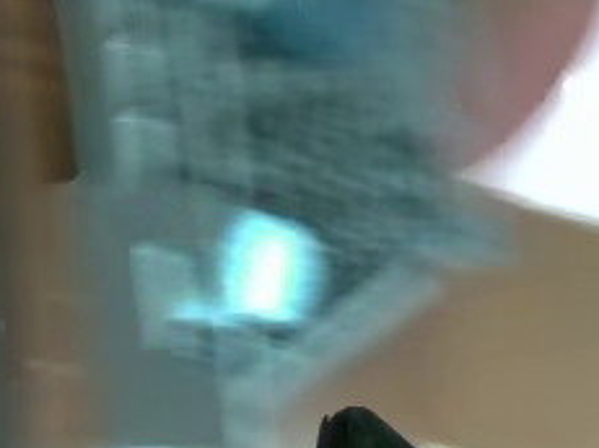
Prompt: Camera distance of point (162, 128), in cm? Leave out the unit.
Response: 43.7

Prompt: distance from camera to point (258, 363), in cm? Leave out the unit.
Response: 60.0

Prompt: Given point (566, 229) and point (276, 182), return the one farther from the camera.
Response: point (566, 229)

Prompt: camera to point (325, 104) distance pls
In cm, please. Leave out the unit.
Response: 72.3

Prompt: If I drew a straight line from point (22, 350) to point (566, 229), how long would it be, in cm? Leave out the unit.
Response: 70.6

